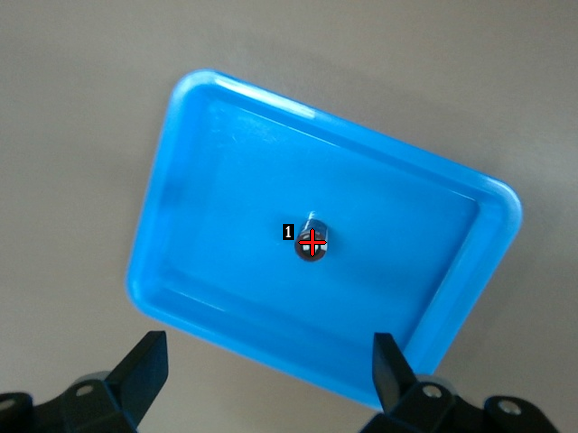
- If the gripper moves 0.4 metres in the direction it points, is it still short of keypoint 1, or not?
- No.
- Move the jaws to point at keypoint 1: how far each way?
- 0.028 metres right, then 0.028 metres up.
